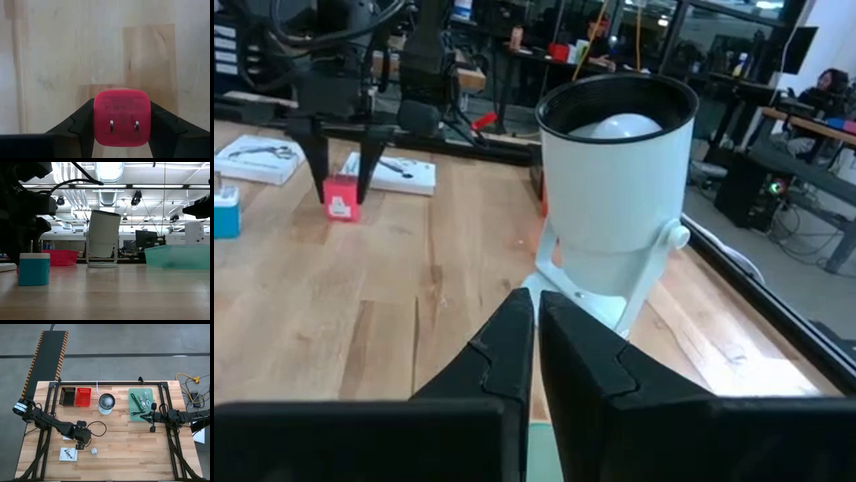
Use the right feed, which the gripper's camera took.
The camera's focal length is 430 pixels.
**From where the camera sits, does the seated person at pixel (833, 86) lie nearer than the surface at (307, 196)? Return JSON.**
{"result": false}

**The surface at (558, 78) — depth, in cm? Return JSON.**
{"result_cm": 359}

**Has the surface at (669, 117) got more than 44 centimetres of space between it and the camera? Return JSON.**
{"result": false}

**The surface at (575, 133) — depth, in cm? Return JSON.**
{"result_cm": 34}

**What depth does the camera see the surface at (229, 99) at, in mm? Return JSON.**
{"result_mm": 648}

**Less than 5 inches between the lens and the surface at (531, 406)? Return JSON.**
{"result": false}

